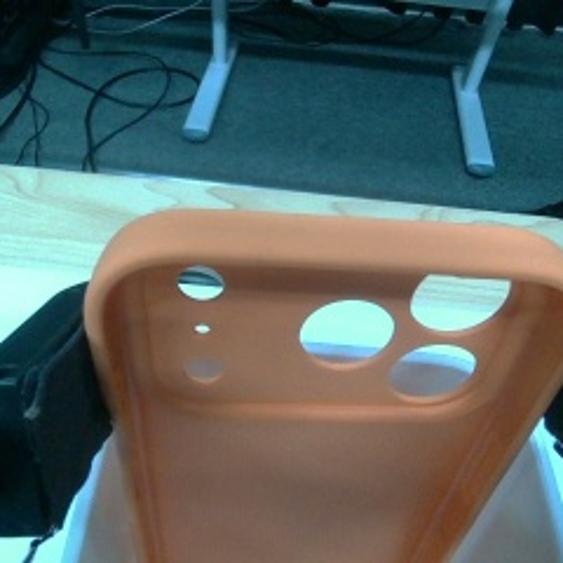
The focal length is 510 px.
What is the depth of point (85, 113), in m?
1.405
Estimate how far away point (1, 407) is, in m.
0.063
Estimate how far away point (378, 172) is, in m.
1.334
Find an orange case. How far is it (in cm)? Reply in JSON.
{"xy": [294, 465], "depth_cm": 9.9}
